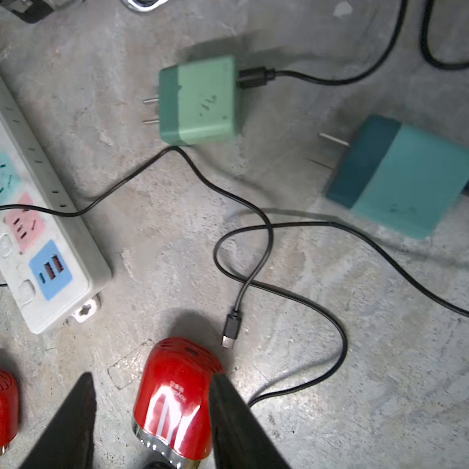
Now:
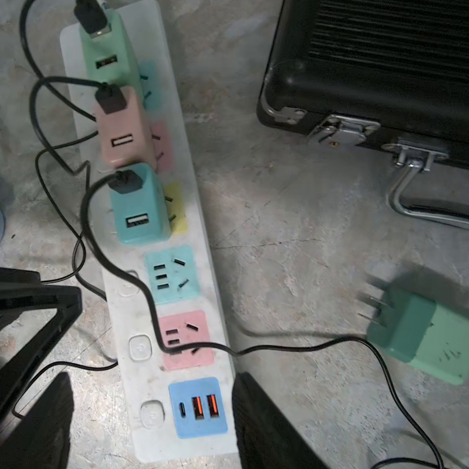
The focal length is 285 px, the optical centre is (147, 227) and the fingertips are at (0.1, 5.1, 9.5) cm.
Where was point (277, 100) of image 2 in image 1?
out of view
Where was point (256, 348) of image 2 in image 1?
[94, 203]
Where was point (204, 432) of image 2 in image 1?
[60, 287]
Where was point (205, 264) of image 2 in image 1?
[15, 155]
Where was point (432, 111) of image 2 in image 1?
out of view
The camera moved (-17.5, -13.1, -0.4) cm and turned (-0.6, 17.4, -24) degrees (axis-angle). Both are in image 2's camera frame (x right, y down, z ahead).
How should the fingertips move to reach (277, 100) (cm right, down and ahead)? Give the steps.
Match in image 1: out of view, so can't triangulate
Depth ≈ 17.1 cm
Right of the camera ≈ 7.8 cm
Down from the camera ≈ -7.1 cm
From the fingertips = (right, down, depth) - fingertips = (7.8, -7.1, 17.1) - (0.1, 5.1, 9.5) = (7.7, -12.2, 7.6) cm
Would closing now pinch that exact spot? no
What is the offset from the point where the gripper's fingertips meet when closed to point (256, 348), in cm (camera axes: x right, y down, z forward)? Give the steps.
Match in image 1: (94, 203)
Lens distortion: small
With the camera's turn undone = (94, 203) rotated by (0.6, -17.4, 24) degrees = (16, 157)
Parallax in x = 16 - 256 = -240 px
Pixels from centre = 16 - 147 = -131 px
Depth = (focal length · move right - pixels from centre · move ahead) / parallax = (285 · (-17.5) - (-131) · (-0.4)) / (-240) = (-4987.5 - 52.4) / (-240) = -5039.9 / (-240) = 21.0 cm
Right of the camera ≈ 8.0 cm
Down from the camera ≈ 8.3 cm
From the fingertips = (right, down, depth) - fingertips = (8.0, 8.3, 21.0) - (0.1, 5.1, 9.5) = (7.9, 3.2, 11.5) cm
Would closing now pinch that exact spot? no
